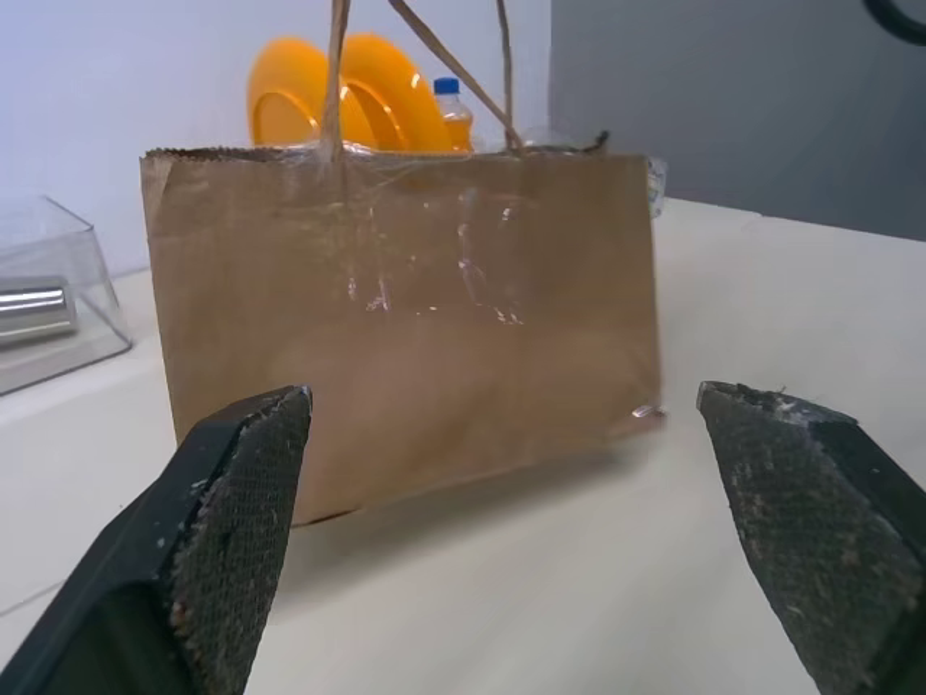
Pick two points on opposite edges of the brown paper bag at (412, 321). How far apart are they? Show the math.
Actual span: about 12.9 cm
Endpoints: (391, 156), (434, 487)
Span in pixels = sqrt((434 - 391)^2 + (487 - 156)^2) = 334 px
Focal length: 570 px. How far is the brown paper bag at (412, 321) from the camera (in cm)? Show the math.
Distance from the camera = focal length * actual span / span in pixels = 570 * 12.9 / 334 = 22.0 cm
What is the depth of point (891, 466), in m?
0.066
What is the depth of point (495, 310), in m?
0.230
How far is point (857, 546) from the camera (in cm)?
6.4
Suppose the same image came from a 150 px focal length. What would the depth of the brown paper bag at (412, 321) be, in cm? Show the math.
Distance from the camera = focal length * actual span / span in pixels = 150 * 12.9 / 334 = 5.8 cm
